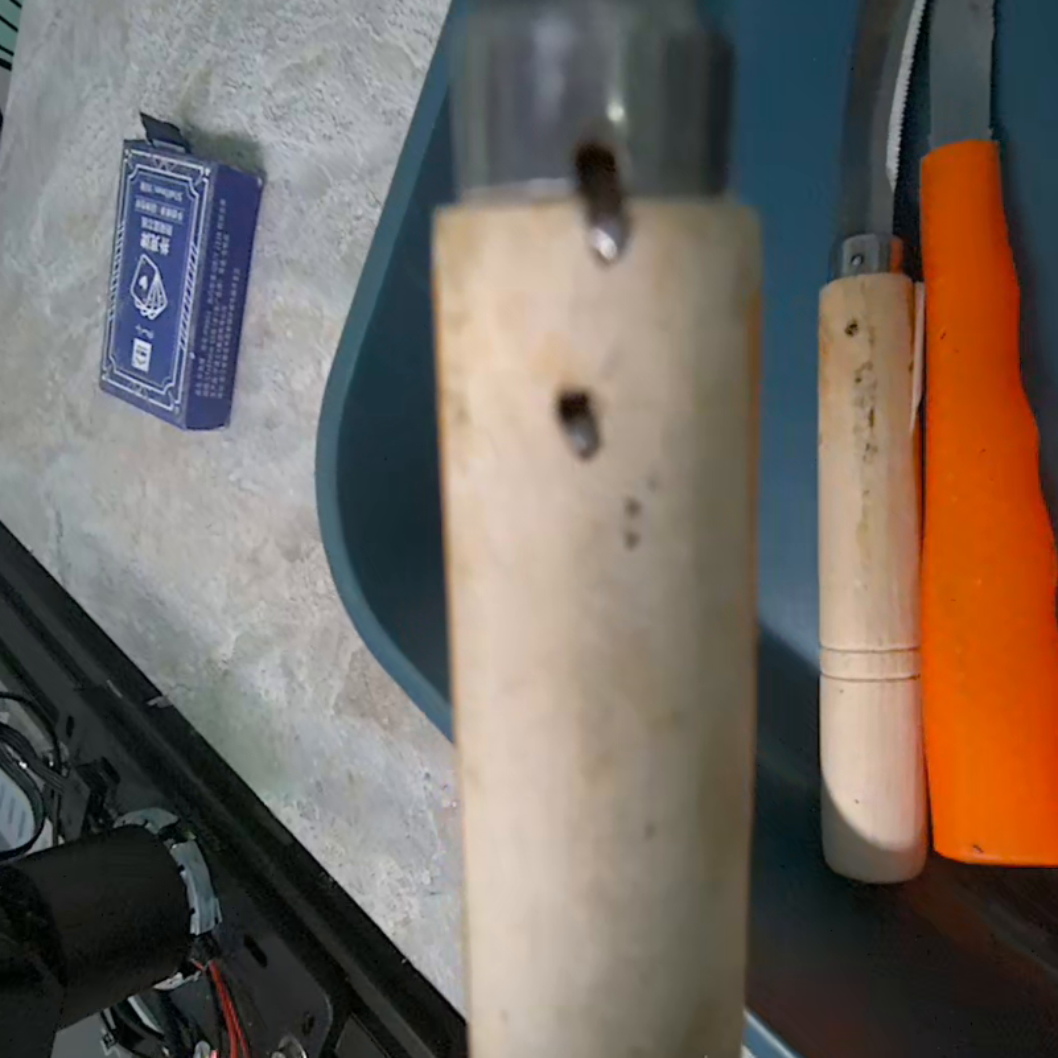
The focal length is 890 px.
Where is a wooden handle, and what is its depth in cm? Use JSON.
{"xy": [868, 305], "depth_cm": 19.7}
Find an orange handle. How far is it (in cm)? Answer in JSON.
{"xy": [1000, 691], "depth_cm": 18.5}
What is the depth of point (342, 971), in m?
0.333
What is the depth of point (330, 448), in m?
0.230
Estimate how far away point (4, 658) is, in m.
0.443
